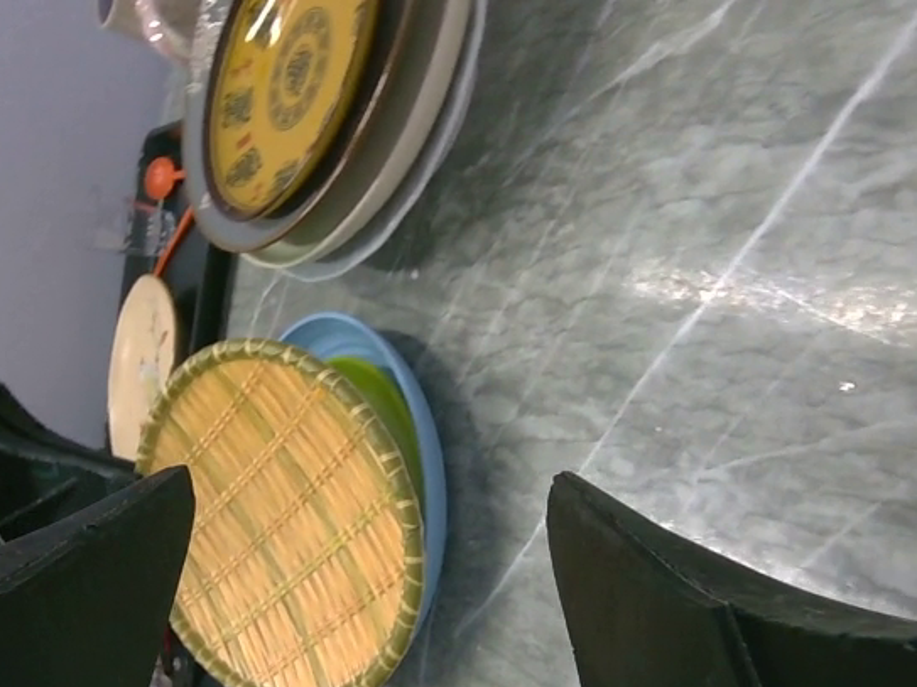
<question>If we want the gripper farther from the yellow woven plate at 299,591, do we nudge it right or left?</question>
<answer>right</answer>
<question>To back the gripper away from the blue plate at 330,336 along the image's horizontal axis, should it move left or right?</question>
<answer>right</answer>
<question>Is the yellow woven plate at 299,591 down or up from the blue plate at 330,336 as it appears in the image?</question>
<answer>down</answer>
